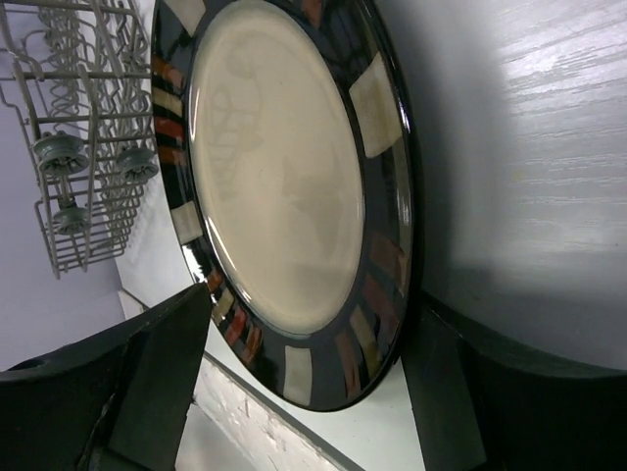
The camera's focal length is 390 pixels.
Depth reading at point (466, 270), in centimetres? Answer: 12.4
Tell which is farther away: point (428, 175) or point (516, 163). Answer: point (428, 175)
From the camera, how far is point (131, 201), in centimetres? Answer: 45.3
Compare point (81, 315) with point (57, 224): which one is closer to the camera? Answer: point (57, 224)
